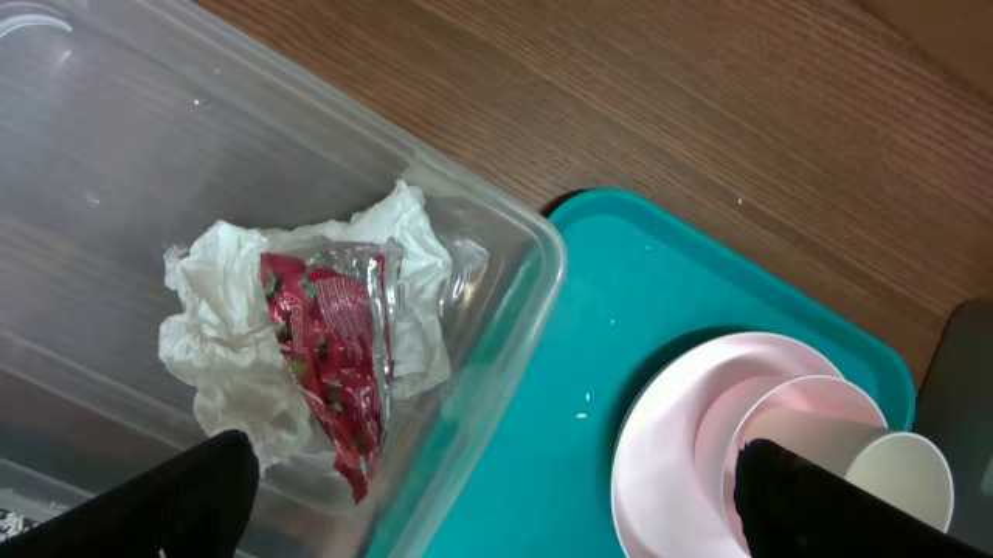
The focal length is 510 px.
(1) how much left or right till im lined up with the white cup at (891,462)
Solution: Should be 20.3 cm to the right.
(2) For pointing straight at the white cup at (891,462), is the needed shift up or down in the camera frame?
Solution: Go down to aim at the white cup at (891,462).
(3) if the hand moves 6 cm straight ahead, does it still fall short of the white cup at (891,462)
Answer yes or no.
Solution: yes
